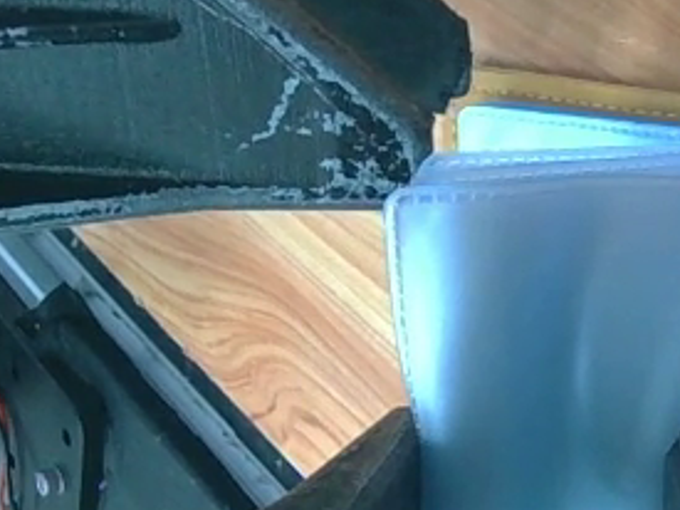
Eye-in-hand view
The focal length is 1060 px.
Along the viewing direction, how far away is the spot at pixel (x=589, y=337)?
Around 12.8 cm

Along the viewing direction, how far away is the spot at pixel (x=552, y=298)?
Around 12.5 cm

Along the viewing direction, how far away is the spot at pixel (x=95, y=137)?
Around 14.2 cm

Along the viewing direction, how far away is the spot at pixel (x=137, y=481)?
Around 35.0 cm

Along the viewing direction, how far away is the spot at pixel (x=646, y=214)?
Around 12.5 cm

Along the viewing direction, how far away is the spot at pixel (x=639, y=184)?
Around 12.4 cm

